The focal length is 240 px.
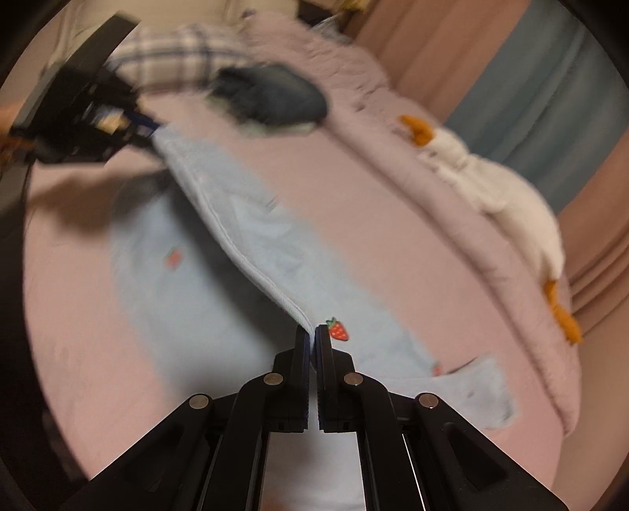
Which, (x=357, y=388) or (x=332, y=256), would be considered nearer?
(x=357, y=388)

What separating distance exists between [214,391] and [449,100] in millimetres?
1292

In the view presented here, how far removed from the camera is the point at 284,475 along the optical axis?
0.454 ft

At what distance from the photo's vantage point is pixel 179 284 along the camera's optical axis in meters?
0.188

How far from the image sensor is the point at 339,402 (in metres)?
0.069

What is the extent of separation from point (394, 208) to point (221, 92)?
0.406m

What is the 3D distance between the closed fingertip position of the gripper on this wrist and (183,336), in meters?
0.111

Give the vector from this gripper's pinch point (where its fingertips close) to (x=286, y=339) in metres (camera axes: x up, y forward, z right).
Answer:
(-0.022, 0.068, -0.022)

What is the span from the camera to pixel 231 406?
2.55 inches

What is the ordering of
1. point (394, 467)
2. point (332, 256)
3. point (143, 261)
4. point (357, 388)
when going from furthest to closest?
1. point (332, 256)
2. point (143, 261)
3. point (357, 388)
4. point (394, 467)

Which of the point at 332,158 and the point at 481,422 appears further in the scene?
the point at 332,158

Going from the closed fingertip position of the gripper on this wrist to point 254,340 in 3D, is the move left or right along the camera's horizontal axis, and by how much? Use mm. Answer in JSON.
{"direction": "left", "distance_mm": 48}

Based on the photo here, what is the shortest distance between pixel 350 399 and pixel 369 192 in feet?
1.372

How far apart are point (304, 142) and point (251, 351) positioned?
411 mm

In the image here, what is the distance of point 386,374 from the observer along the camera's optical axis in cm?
22.5

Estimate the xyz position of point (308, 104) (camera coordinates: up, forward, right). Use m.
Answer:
(0.316, 0.389, -0.006)

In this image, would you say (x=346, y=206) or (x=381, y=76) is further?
(x=381, y=76)

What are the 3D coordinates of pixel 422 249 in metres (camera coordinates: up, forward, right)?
(0.035, 0.394, 0.193)

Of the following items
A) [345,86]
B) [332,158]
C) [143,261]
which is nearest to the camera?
[143,261]

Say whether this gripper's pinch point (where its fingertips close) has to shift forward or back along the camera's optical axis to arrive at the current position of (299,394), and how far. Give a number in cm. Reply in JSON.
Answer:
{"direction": "back", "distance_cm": 5.8}

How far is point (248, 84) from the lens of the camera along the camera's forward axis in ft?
1.115

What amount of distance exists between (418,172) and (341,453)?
0.528 m

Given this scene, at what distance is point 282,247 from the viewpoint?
0.877 ft

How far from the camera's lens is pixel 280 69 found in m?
0.372

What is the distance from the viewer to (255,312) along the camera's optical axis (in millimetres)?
201

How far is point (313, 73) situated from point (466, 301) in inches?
27.67

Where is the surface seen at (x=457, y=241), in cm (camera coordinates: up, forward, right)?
(5.9, 43.9, 30.2)
